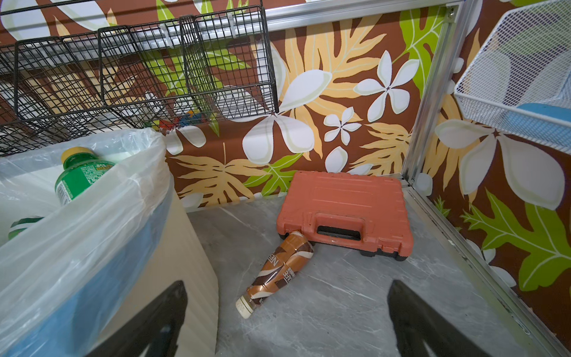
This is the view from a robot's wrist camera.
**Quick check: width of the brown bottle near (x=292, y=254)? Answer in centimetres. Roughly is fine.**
5

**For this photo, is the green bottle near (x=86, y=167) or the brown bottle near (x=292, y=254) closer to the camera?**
green bottle

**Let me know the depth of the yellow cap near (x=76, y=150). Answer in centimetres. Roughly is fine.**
24

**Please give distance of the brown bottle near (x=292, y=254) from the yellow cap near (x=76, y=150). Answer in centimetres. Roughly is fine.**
34

